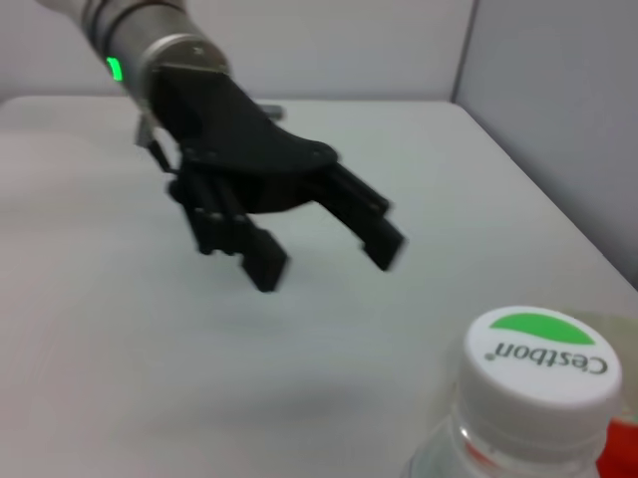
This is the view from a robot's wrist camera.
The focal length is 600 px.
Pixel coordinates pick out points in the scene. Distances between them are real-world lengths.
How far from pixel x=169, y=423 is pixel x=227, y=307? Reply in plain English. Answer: Pixel x=227, y=307 and pixel x=169, y=423 are 111 mm apart.
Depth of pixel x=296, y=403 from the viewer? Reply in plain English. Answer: The depth of pixel x=296, y=403 is 402 mm.
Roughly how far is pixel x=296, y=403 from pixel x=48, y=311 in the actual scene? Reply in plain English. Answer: The Euclidean distance from pixel x=296, y=403 to pixel x=48, y=311 measures 196 mm.
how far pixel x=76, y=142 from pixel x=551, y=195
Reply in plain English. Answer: The 3D distance between pixel x=76, y=142 and pixel x=551, y=195 comes to 527 mm.
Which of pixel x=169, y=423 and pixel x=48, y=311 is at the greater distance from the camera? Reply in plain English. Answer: For pixel x=169, y=423 versus pixel x=48, y=311, the deeper object is pixel x=48, y=311.
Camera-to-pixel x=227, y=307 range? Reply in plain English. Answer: Pixel x=227, y=307 has a depth from the camera of 468 mm.
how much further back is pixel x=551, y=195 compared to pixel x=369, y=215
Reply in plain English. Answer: The depth of pixel x=551, y=195 exceeds that of pixel x=369, y=215 by 389 mm.
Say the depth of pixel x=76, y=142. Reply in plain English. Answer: Pixel x=76, y=142 is at a depth of 642 mm.
